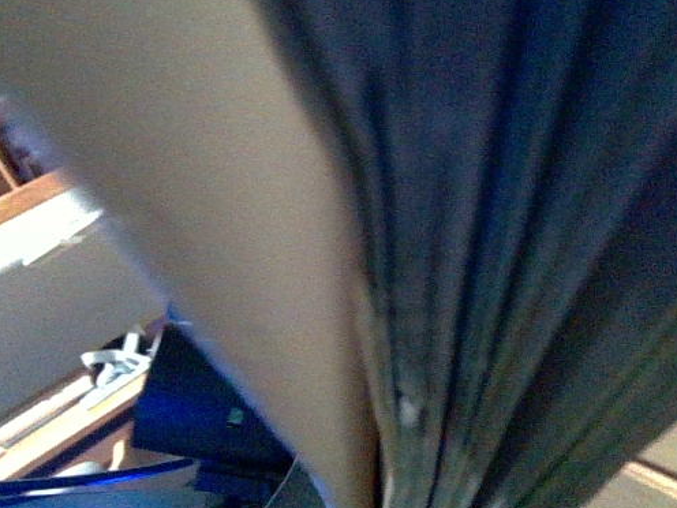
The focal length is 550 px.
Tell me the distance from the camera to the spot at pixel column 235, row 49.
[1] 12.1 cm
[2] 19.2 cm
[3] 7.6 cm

3

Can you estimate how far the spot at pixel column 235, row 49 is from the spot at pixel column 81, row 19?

2.0 cm

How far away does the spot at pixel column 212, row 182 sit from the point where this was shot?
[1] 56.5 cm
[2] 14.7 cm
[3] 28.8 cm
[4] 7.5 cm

4

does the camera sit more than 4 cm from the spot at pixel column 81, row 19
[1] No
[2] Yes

2

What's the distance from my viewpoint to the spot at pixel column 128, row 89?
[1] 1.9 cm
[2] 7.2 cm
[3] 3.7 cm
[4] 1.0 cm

2

